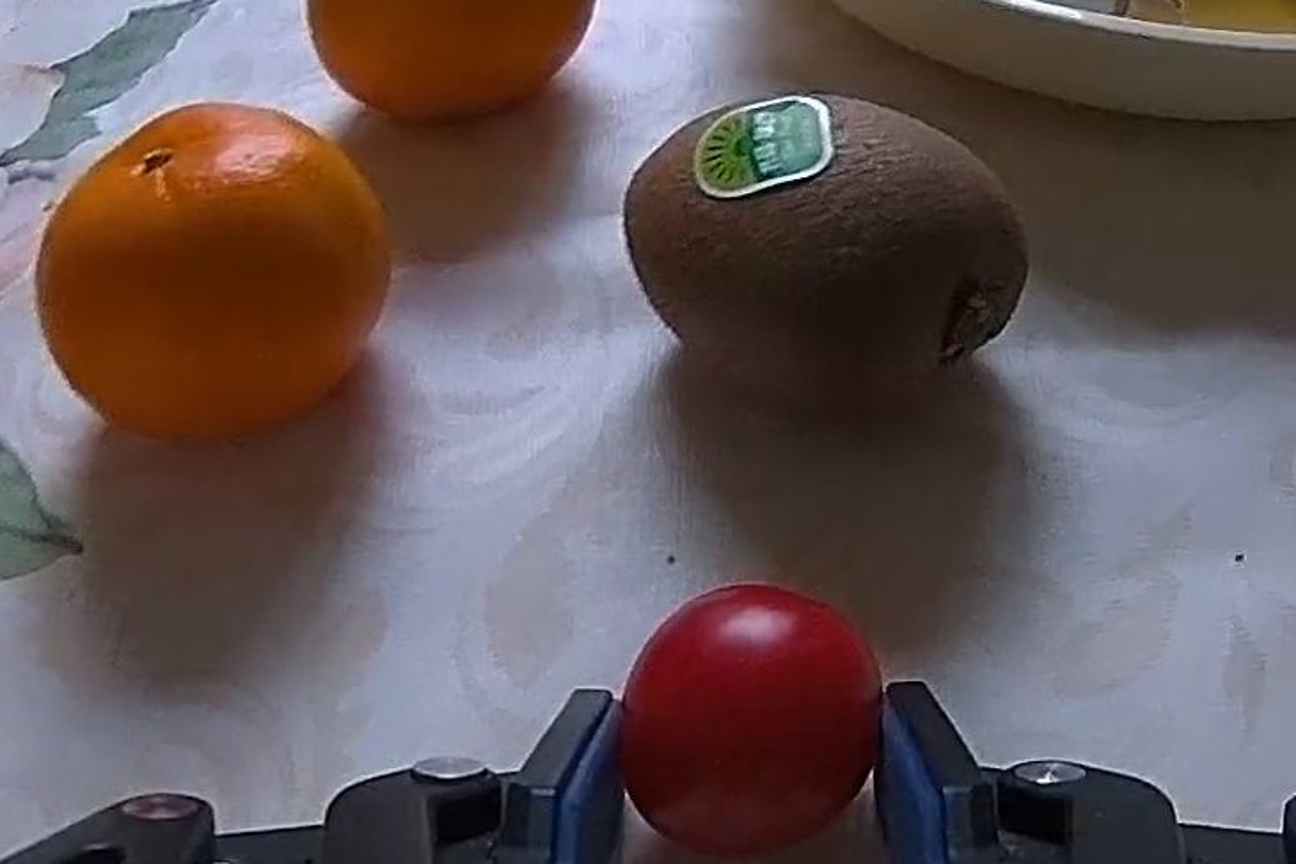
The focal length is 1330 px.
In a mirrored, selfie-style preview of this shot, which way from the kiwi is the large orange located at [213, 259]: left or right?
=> right
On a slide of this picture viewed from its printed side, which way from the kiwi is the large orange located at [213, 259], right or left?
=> left
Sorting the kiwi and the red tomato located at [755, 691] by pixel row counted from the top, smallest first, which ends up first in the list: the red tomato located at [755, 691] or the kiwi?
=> the kiwi
